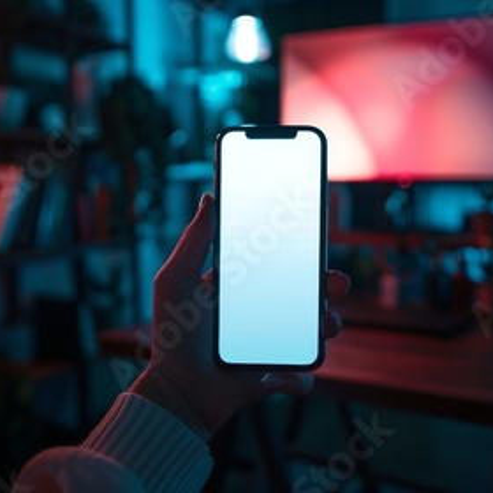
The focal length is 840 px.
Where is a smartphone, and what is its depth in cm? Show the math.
Pixel: (270, 247)
Opposite edges: (268, 368), (273, 127)
Size in pixels = √((273 - 268)² + (368 - 127)²) = 241 px
Actual size ≈ 14.6 cm
Depth = focal length · actual size / size in pixels = 840 · 14.6 / 241 = 50.9 cm
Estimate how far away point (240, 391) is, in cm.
48.7
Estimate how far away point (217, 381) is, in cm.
48.1
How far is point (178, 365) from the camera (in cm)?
46.9
